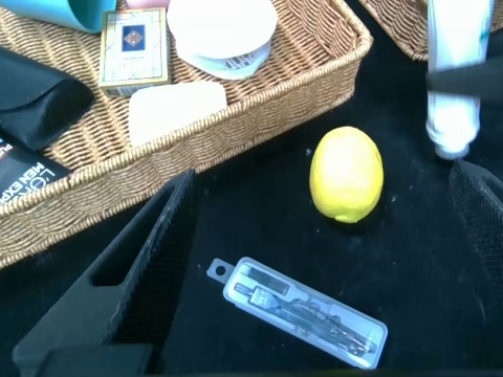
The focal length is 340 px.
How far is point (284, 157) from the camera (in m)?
0.323
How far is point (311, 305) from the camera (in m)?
0.258
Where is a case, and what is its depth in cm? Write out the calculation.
Position in the image: (296, 312)
Edges: (230, 276), (381, 351)
Apparent size = √((381 − 230)² + (351 − 276)²) = 169 px
Actual size ≈ 12.6 cm
Depth = focal length × actual size ÷ apparent size = 340 × 12.6 ÷ 169 = 25.3 cm
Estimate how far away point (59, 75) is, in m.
0.286
